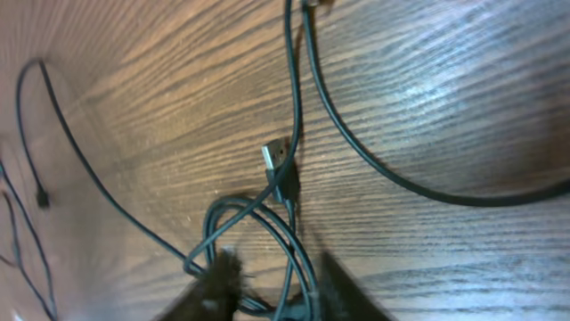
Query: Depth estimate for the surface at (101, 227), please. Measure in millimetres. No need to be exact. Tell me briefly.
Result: Close to 313 mm.
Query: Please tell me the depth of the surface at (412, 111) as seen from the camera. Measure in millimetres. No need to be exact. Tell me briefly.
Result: Roughly 117 mm from the viewpoint.
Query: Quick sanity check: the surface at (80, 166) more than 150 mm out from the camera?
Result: Yes.
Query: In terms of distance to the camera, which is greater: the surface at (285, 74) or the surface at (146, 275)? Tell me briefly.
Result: The surface at (146, 275), I'd say.
